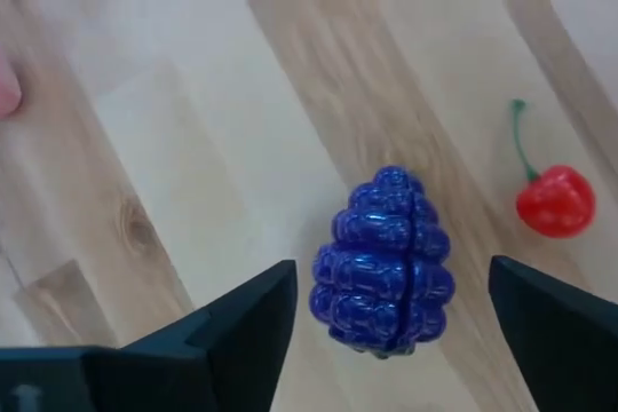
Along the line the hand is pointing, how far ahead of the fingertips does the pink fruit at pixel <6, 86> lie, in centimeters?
7.7 cm
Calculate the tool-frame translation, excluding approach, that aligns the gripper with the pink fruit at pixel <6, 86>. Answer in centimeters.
16.8 cm to the left / 5.1 cm up
